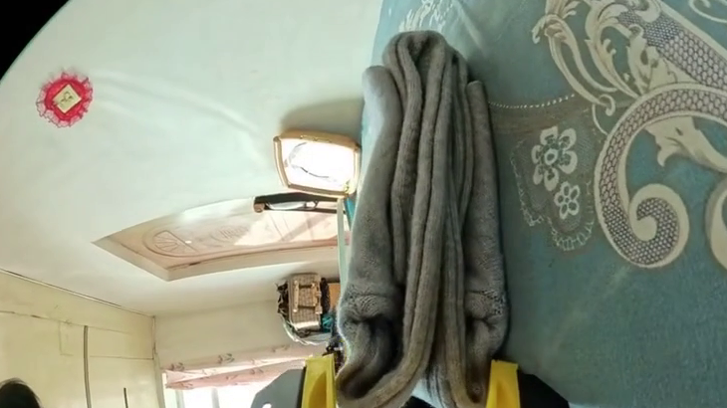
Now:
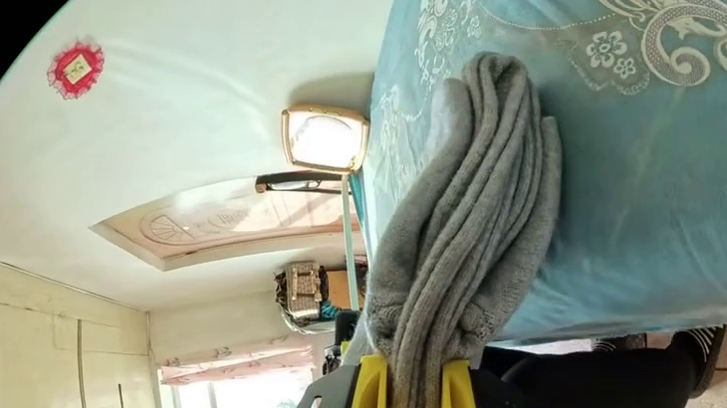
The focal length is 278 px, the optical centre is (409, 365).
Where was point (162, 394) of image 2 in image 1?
[167, 397]
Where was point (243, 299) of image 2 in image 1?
[246, 307]
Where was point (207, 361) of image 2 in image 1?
[211, 367]
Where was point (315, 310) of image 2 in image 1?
[315, 322]
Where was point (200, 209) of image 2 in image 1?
[202, 225]
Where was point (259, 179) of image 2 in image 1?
[257, 199]
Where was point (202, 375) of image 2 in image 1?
[206, 381]
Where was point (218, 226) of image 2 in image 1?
[220, 240]
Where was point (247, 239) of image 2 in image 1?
[249, 252]
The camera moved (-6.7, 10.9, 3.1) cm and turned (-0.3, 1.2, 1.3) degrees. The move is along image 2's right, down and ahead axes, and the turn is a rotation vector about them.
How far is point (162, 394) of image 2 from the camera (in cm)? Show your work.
In image 1: (167, 397)
Lens distortion: too large to triangulate
Depth ≈ 271.0 cm
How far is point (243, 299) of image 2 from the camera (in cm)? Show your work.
In image 1: (246, 307)
Lens distortion: too large to triangulate
Depth ≈ 288.2 cm
